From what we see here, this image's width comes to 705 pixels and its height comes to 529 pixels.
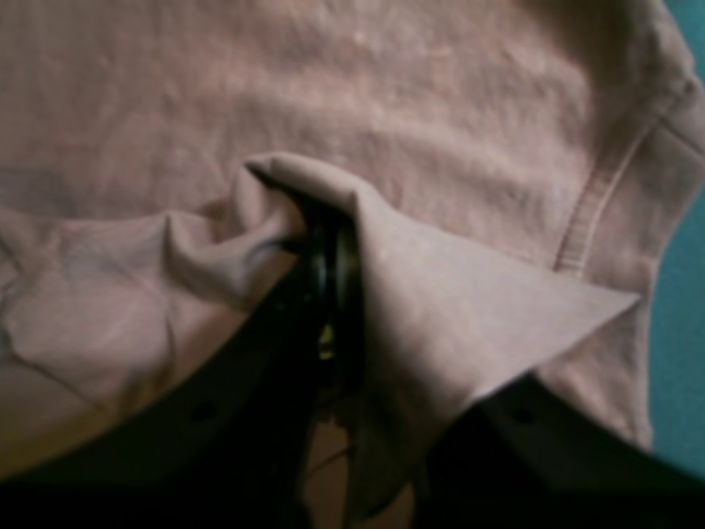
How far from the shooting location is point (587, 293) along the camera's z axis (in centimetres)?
11.8

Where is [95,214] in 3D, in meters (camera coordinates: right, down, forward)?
(-0.090, -0.017, 0.144)

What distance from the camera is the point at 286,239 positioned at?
0.117 meters

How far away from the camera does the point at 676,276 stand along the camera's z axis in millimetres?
123

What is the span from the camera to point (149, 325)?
12.1 centimetres

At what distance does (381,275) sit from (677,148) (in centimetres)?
10.6

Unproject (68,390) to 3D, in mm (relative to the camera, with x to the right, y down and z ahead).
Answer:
(-85, 38, 122)

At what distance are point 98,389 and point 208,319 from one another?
0.126 ft

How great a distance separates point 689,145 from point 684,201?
1.7cm

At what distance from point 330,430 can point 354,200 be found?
0.062m

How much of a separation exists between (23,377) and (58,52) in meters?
0.113

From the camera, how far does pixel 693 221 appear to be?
123 mm

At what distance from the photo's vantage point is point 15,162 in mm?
148

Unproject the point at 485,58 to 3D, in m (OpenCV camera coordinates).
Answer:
(0.045, -0.069, 0.133)

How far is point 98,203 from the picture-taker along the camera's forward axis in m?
0.144

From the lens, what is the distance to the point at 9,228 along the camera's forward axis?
143 millimetres

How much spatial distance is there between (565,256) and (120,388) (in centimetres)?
14.2

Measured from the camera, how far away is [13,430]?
4.79 inches
